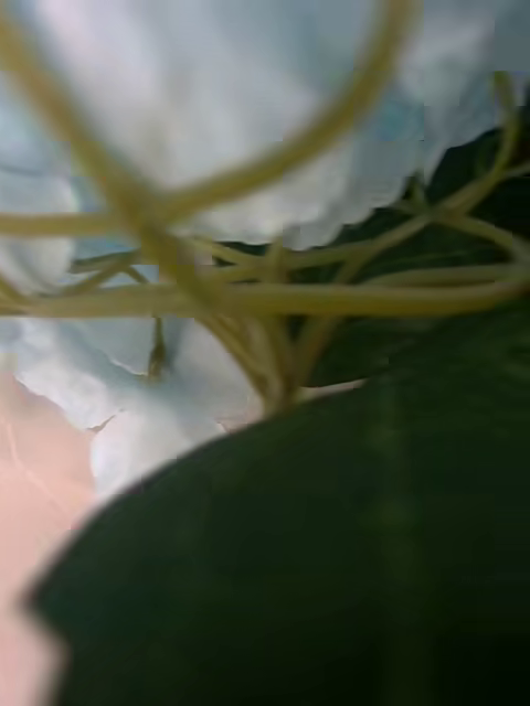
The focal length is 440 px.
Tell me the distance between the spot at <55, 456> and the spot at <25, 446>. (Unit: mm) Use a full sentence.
The vector from the spot at <55, 456> to the spot at <25, 446> has a length of 8 mm.
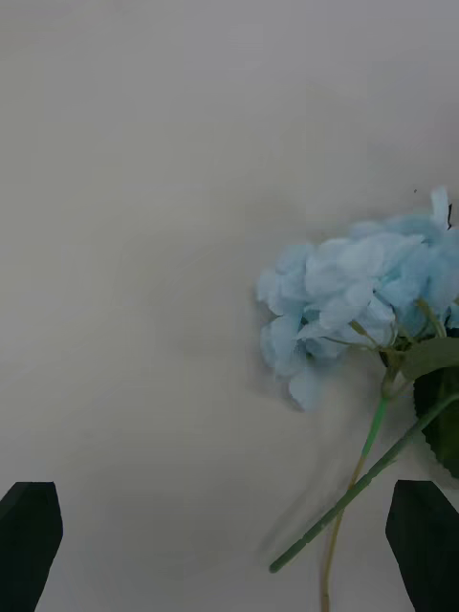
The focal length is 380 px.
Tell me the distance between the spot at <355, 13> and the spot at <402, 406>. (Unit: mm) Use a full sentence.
The vector from the spot at <355, 13> to the spot at <402, 406> has a length of 266 mm.
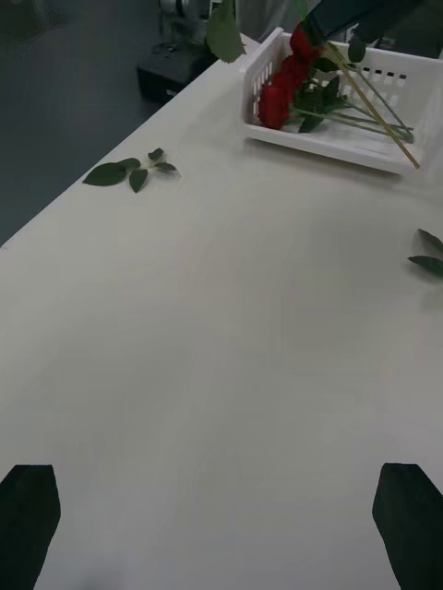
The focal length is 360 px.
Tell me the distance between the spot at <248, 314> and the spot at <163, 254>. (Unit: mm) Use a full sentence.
The vector from the spot at <248, 314> to the spot at <163, 254> has a length of 156 mm.
